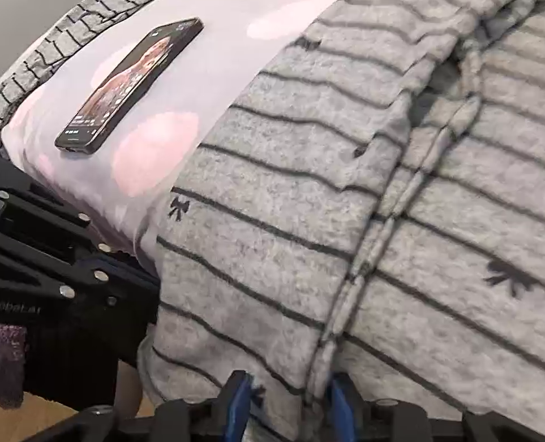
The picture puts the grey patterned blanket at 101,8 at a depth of 53.1 cm.
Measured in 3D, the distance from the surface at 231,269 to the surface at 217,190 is 4.1 cm.
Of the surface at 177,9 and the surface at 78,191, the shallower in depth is the surface at 78,191.
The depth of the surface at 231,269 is 16.9 cm.
